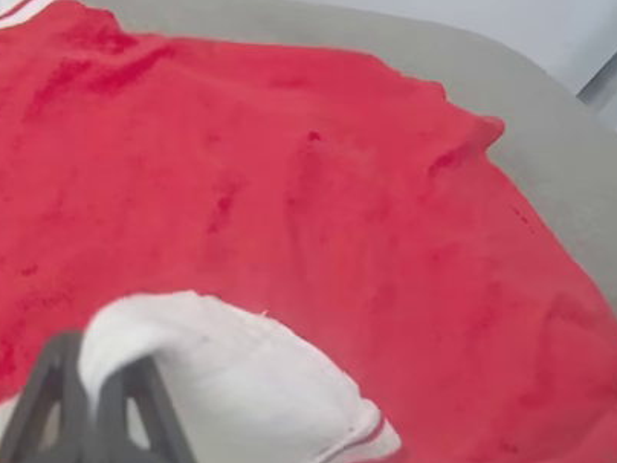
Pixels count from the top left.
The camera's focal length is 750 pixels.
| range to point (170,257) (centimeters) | 30.6 |
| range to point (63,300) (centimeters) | 26.0 |
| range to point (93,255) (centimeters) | 28.6 |
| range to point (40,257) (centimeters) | 26.9 |
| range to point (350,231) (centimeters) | 37.8 |
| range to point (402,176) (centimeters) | 43.1 |
